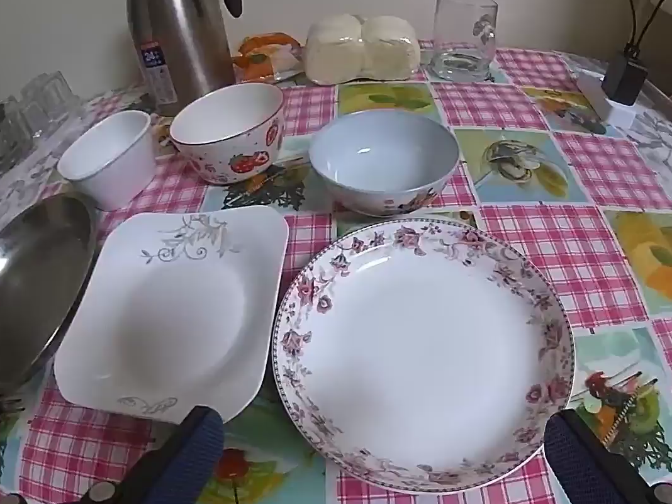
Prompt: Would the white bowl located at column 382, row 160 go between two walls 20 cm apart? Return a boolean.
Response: true

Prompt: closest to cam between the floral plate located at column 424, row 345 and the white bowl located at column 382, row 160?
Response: floral plate

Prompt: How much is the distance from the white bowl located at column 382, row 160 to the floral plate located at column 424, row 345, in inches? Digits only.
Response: 6.6

